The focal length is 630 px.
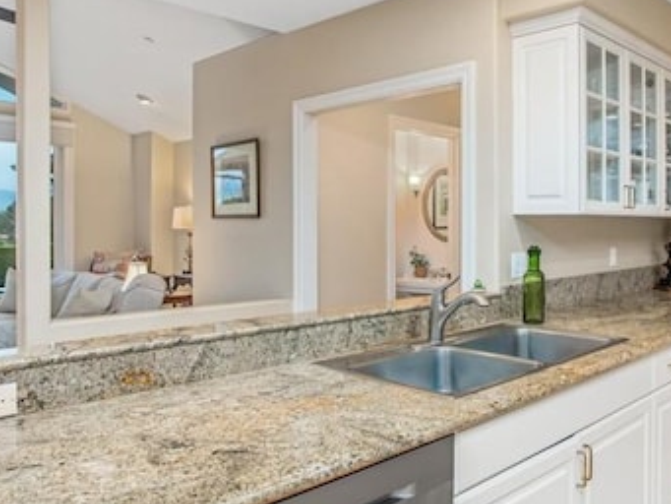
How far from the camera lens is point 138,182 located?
29.7 feet

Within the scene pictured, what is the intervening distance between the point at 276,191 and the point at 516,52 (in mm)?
1818

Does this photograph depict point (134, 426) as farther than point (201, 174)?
No

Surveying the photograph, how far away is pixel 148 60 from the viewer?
592 centimetres

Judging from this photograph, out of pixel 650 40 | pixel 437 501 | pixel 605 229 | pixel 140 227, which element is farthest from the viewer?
pixel 140 227

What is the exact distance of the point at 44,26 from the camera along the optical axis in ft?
9.72

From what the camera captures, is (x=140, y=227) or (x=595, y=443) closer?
(x=595, y=443)

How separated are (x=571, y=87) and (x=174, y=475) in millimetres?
2166

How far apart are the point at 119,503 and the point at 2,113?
311 inches

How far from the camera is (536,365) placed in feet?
6.47

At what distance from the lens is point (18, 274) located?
2978 mm

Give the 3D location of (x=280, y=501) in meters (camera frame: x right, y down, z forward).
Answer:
(-0.09, 0.44, 1.14)

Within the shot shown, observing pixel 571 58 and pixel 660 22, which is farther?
pixel 660 22

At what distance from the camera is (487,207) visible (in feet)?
8.95

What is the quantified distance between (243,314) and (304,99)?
135 centimetres

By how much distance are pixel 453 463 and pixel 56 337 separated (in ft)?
7.71

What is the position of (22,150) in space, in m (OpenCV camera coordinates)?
(-1.38, -0.45, 2.90)

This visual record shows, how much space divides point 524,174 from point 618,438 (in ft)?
3.86

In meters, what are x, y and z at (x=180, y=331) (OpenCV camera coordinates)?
(-0.46, 0.24, 1.94)

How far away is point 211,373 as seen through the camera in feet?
6.24

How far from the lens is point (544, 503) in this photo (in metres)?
1.73

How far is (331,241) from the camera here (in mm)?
4131

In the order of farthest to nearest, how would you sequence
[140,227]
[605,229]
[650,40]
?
[140,227] → [605,229] → [650,40]
